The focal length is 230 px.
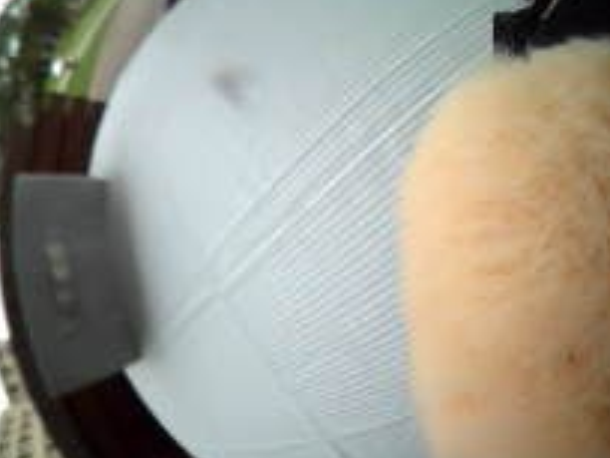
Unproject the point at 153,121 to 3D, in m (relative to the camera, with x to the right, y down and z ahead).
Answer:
(-0.172, -0.130, 0.220)

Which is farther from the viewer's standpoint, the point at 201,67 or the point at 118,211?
the point at 118,211

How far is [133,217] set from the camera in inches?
9.32

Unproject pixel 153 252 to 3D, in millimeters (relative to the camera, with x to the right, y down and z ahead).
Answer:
(-160, 26, 215)

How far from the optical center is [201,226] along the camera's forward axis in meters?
0.18

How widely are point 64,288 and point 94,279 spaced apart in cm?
4.9

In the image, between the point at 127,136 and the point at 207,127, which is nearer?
the point at 207,127

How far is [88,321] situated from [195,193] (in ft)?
0.93

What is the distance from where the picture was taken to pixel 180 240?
0.19m

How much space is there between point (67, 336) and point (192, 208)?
0.29m

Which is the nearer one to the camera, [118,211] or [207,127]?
[207,127]

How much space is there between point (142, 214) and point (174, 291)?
104 mm

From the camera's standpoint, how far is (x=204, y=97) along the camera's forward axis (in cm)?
18.2

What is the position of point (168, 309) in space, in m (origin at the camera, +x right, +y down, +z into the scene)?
(-0.139, 0.085, 0.206)

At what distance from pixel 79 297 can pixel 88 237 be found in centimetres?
9.4

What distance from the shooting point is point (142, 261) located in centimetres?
22.6

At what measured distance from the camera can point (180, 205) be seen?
0.19 metres

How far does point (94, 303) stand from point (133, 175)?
8.13 inches

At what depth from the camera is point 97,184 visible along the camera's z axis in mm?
278

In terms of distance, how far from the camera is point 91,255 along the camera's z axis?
0.26 metres

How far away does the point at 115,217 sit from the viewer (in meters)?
0.26
